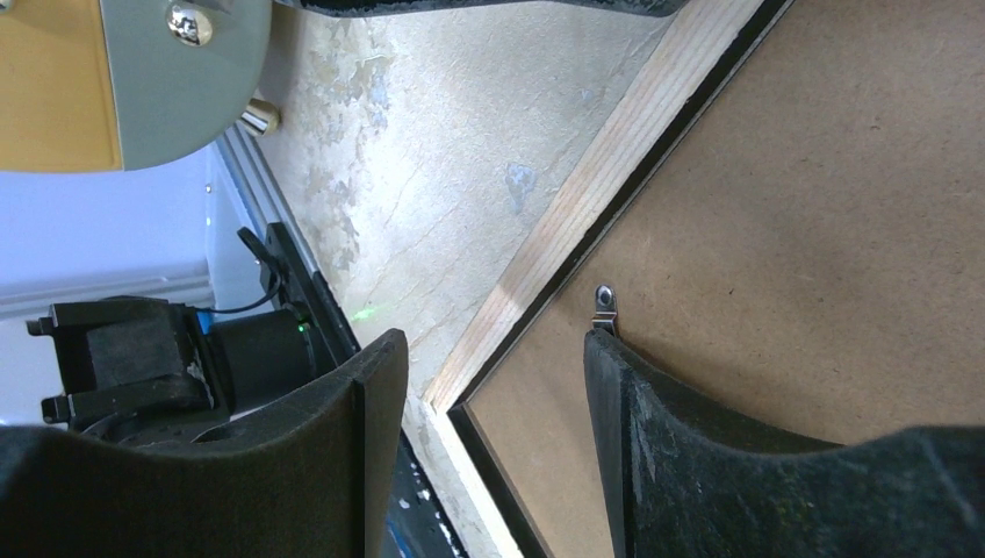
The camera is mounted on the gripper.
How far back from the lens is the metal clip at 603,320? about 14.9 cm
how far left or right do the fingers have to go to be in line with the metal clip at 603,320 3.1 cm to the right
